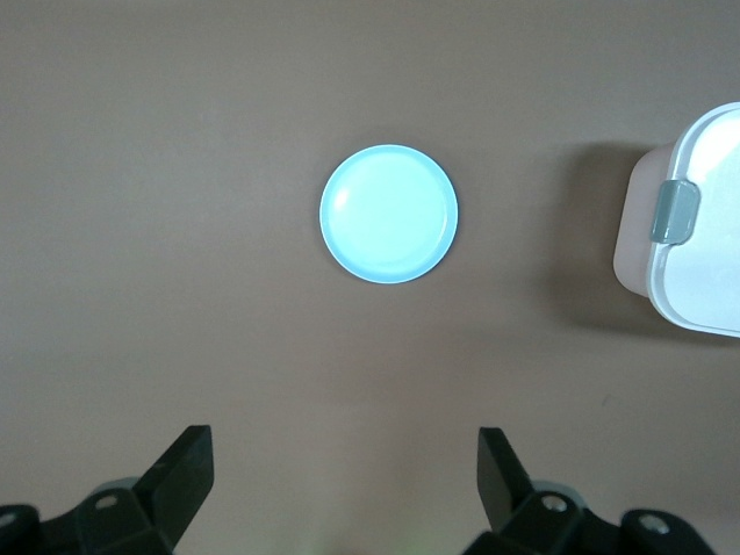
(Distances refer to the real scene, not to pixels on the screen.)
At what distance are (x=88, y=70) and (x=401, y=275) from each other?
515 mm

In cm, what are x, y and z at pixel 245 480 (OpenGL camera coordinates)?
(-19.0, -31.0, -68.3)

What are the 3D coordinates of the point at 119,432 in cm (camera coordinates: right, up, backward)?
(-38.3, -23.7, -68.1)

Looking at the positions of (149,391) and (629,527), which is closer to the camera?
(629,527)

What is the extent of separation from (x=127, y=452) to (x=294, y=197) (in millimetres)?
467

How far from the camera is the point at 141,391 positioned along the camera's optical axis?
672 mm

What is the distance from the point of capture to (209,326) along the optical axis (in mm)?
656

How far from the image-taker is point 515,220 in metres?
0.620

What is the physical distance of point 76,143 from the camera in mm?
632

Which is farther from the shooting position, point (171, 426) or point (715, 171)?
point (171, 426)

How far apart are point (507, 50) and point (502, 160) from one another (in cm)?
14.3

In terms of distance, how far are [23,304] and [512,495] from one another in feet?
2.546

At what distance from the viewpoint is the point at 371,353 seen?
651 millimetres

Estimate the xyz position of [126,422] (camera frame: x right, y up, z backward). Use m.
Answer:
(-0.371, -0.220, -0.679)

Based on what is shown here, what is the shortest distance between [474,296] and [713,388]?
0.371 metres

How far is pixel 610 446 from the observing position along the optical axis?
65.3 cm

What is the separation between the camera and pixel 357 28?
59.9cm

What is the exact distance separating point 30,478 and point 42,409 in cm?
11.7

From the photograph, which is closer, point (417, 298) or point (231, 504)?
point (417, 298)

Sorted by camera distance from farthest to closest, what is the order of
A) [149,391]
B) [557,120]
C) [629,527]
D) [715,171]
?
1. [149,391]
2. [557,120]
3. [715,171]
4. [629,527]

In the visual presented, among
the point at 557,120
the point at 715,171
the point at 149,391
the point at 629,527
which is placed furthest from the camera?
the point at 149,391

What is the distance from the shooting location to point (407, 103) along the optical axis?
608 millimetres

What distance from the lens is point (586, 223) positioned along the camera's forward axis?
61.7 centimetres
